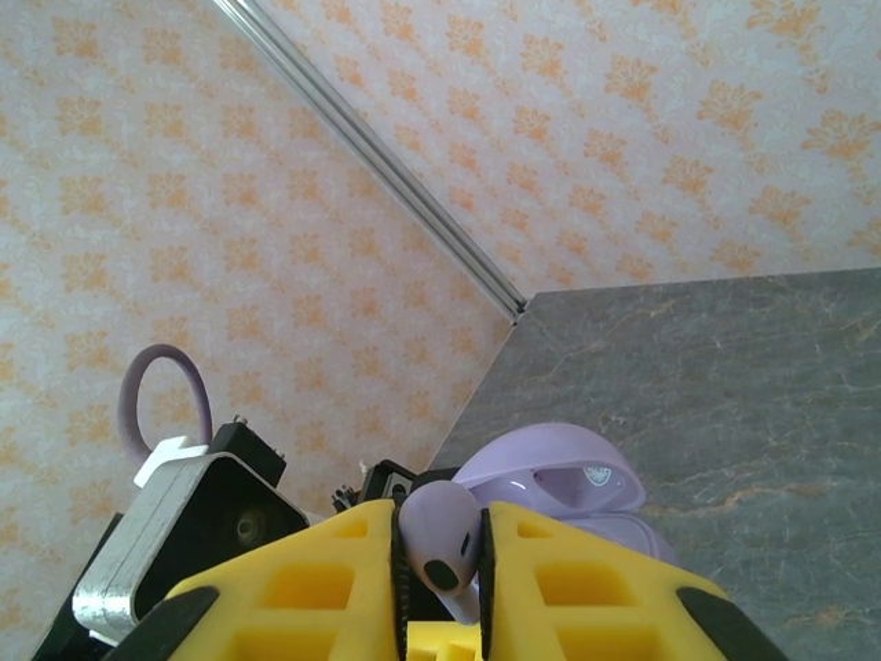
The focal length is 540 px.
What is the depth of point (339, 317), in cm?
83.5
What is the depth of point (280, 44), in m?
0.76
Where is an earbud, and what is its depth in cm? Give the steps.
Location: (438, 519)
Edge pixels: (440, 481), (440, 601)
Size in pixels = 601 − 481 = 120 px
Physical size ≈ 1.9 cm
Depth = focal length × physical size ÷ size in pixels = 540 × 1.9 ÷ 120 = 8.6 cm
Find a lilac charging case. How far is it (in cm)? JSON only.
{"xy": [558, 468], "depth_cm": 11.8}
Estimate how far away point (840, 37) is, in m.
0.40
